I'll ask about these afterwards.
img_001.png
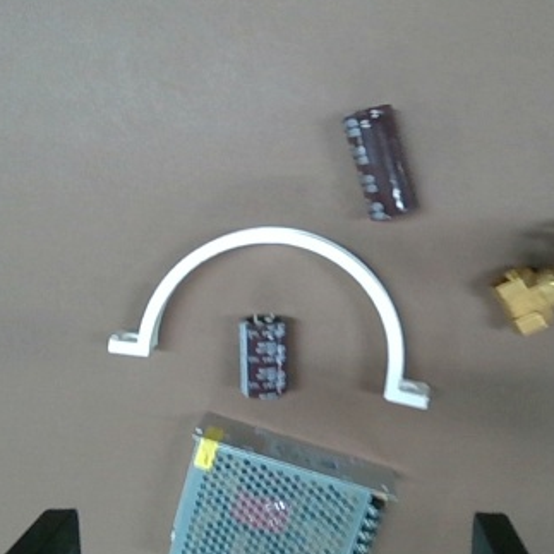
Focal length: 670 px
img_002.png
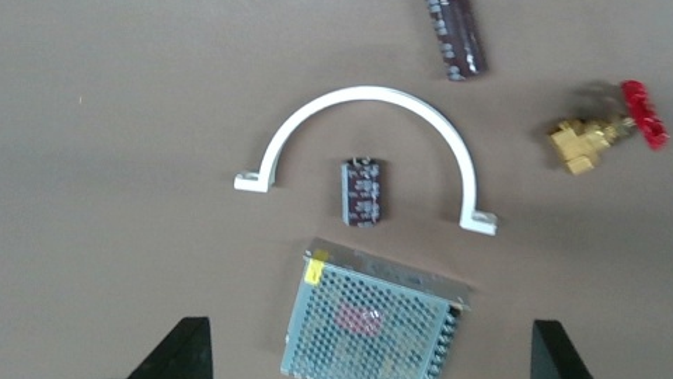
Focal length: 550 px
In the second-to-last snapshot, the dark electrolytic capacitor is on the right.
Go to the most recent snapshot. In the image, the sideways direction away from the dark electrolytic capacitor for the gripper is left.
